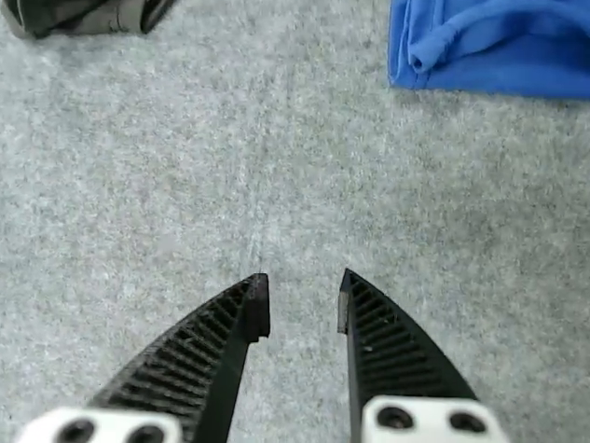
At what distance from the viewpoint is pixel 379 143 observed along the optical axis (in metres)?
0.226

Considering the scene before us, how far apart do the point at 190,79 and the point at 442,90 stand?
13.7cm

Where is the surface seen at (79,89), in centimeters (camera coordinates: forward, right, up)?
(24.8, -12.7, 7.8)

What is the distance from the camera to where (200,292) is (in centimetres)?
24.0

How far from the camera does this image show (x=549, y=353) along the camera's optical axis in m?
0.217

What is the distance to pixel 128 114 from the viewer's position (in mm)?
244

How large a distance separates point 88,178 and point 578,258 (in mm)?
269

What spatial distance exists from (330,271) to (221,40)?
14.1 cm

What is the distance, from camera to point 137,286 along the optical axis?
0.804 ft

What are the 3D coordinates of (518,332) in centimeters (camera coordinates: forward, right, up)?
(21.9, 11.3, -5.6)

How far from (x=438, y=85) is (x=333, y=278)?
11.2 centimetres

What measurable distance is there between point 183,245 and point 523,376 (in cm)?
19.1

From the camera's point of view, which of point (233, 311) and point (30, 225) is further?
point (30, 225)

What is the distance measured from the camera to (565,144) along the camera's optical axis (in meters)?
0.216

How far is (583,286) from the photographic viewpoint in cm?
21.5

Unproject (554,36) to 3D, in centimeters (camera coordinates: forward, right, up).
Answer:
(19.7, 11.9, 8.5)

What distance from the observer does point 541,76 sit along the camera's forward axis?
207 mm

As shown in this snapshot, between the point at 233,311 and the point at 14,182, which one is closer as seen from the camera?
the point at 233,311

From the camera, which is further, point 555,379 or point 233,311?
point 555,379

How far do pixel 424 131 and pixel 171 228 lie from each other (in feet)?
0.488

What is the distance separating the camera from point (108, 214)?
0.247 m
